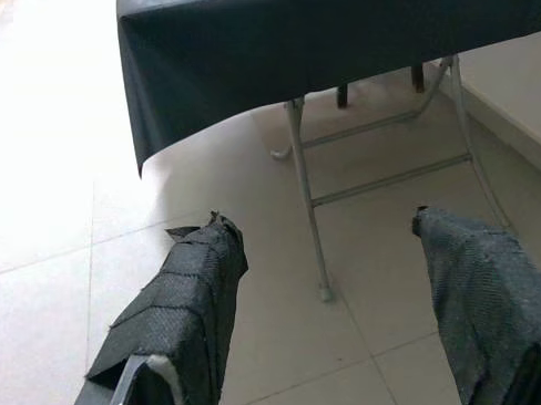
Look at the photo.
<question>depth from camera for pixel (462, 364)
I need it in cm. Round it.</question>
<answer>8</answer>
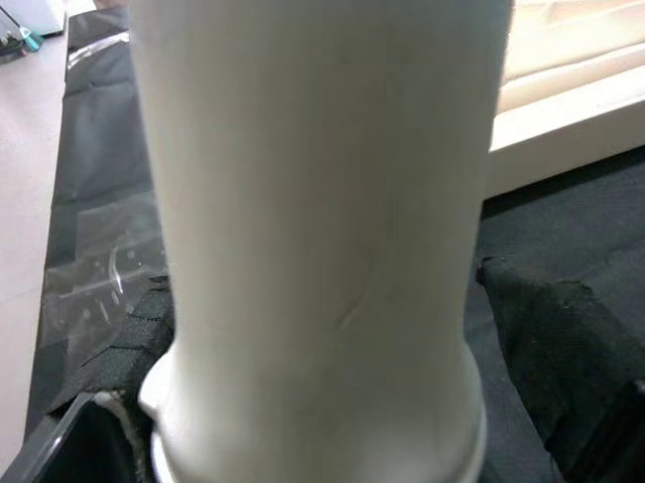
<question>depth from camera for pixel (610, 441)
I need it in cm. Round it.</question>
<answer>6</answer>
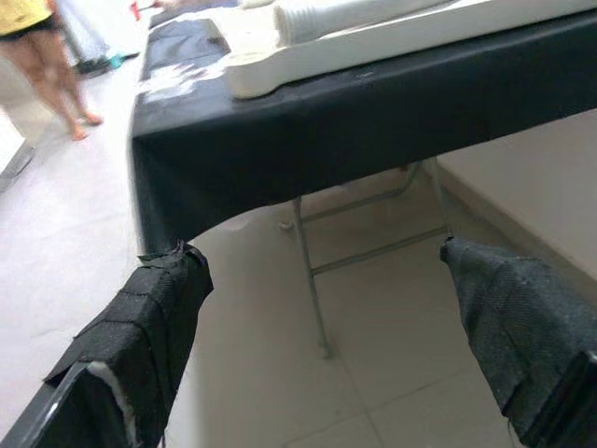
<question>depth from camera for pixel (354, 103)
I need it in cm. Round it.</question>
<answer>36</answer>
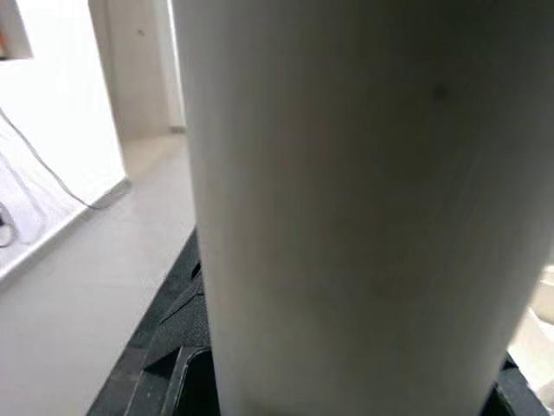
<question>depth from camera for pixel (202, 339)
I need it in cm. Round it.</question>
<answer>7</answer>
